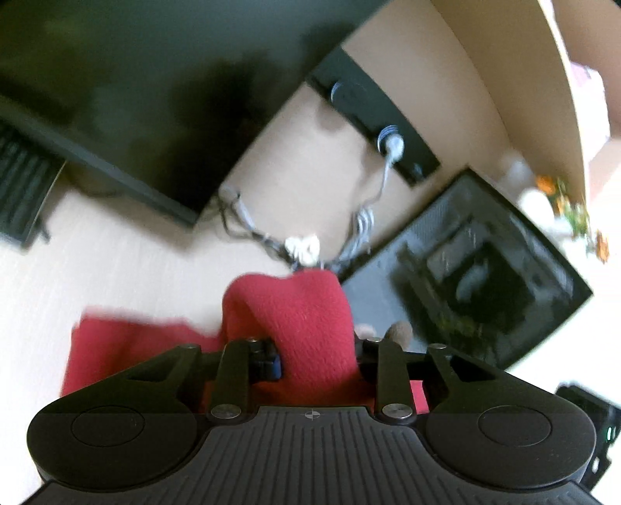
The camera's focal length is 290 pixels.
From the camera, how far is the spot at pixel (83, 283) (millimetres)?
228 millimetres
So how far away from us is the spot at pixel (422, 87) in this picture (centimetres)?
43.0 centimetres
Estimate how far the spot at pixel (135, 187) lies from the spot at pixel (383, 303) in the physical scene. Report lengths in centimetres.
44.3 centimetres
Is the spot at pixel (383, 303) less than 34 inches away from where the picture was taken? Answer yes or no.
yes
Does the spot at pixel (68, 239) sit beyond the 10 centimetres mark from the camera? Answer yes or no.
yes
